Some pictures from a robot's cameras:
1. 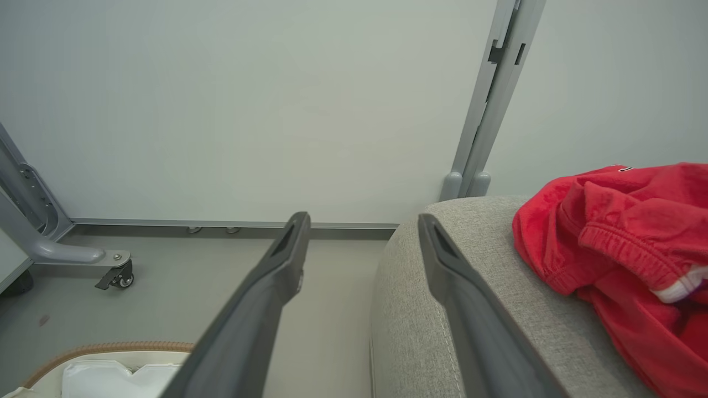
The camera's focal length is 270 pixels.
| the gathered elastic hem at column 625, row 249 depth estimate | 0.147 m |
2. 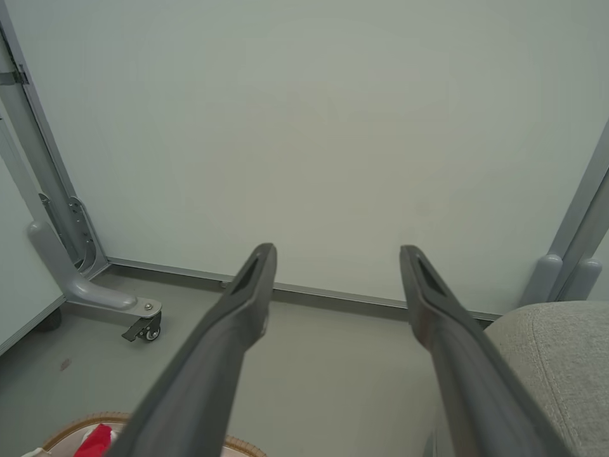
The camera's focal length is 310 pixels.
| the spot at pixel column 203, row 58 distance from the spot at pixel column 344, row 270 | 0.442 m |
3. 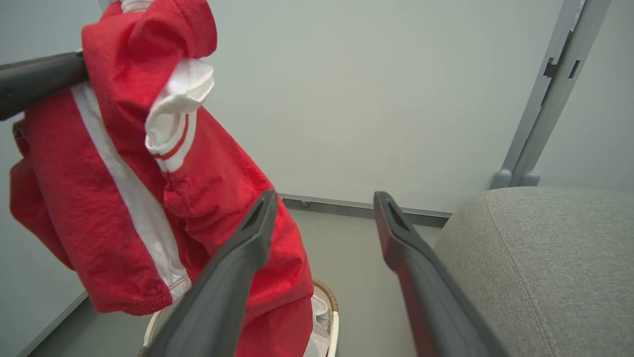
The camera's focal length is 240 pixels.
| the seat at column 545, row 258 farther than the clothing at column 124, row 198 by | 0.087 m |
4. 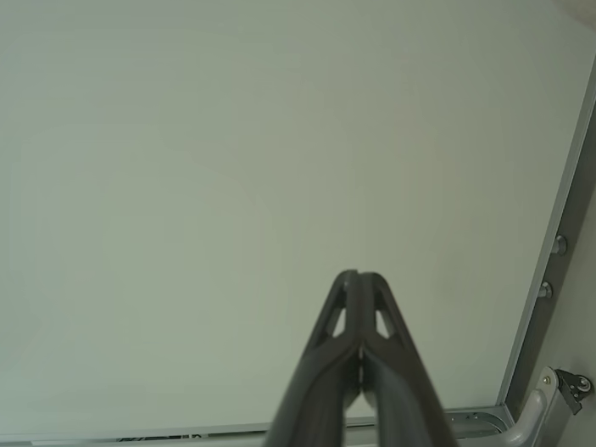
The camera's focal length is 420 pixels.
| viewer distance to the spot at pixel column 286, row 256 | 0.700 m |
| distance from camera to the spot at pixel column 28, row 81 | 0.579 m |
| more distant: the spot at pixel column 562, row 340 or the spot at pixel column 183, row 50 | the spot at pixel column 562, row 340 |
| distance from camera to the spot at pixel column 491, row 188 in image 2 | 0.472 m |
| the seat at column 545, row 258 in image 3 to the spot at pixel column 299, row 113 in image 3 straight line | 0.558 m |
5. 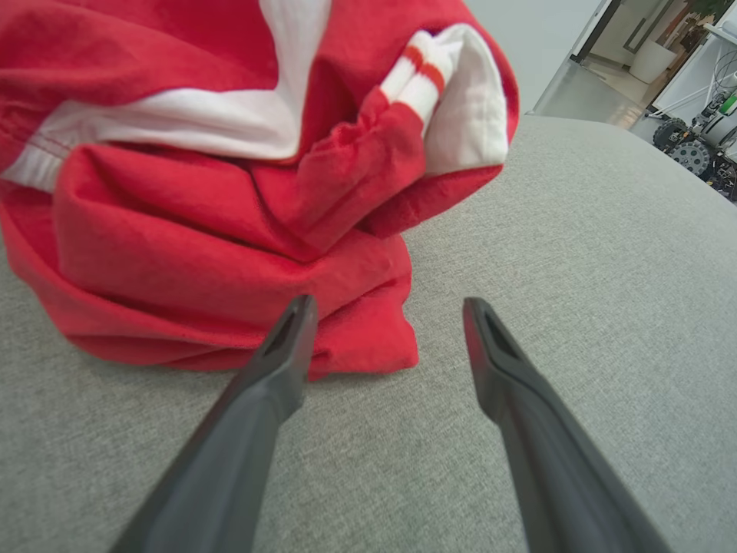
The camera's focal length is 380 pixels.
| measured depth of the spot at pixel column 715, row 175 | 1.859 m |
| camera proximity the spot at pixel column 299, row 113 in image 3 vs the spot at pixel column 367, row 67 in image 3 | the spot at pixel column 367, row 67 in image 3 |
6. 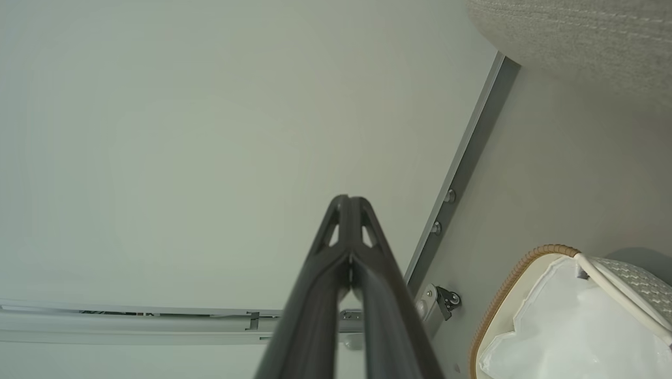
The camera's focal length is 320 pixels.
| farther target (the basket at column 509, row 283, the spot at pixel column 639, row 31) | the basket at column 509, row 283 |
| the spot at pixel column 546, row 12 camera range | 0.204 m |
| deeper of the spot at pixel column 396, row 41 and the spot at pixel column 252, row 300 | the spot at pixel column 252, row 300 |
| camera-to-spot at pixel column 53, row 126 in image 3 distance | 0.143 m |
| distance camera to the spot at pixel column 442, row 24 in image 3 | 0.480 m |
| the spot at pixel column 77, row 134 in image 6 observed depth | 0.567 m |
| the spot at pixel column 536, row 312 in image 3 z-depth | 0.220 m |
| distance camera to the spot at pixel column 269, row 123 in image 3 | 0.685 m |
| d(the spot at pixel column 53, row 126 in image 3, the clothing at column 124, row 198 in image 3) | 0.060 m |
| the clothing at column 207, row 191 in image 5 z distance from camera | 0.101 m |
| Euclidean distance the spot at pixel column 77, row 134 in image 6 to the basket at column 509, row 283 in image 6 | 0.754 m |
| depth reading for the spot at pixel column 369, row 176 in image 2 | 0.513 m |
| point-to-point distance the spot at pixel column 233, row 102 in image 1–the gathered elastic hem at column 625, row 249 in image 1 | 0.561 m |
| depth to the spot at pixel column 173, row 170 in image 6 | 0.637 m |
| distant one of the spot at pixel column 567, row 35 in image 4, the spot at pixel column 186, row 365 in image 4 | the spot at pixel column 186, row 365 in image 4 |
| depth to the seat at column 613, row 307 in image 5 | 0.248 m |
